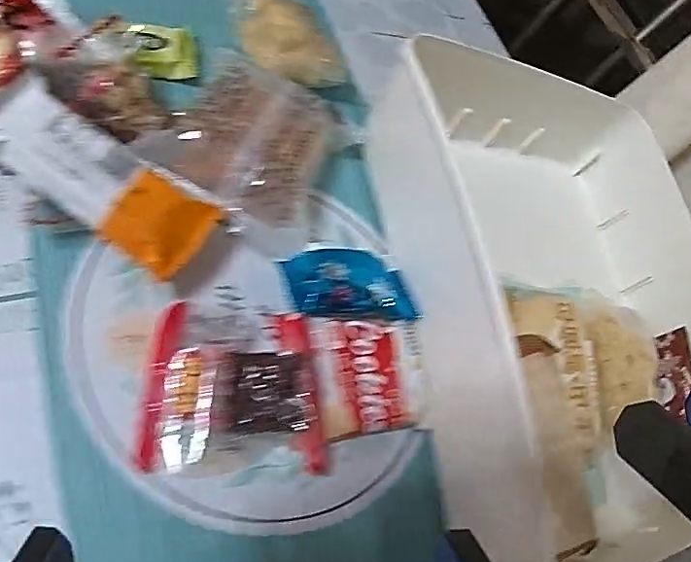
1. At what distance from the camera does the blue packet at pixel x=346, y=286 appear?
~0.317 meters
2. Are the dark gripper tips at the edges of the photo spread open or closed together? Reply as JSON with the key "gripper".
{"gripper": "open"}
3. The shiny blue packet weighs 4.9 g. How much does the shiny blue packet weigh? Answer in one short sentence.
The shiny blue packet weighs 4.9 g.
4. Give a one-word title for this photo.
Snacks
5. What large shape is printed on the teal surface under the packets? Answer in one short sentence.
A large white circle with a grey ring near its edge is printed on it.
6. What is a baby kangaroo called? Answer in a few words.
It is called a joey
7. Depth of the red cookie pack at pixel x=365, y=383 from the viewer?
~0.309 meters
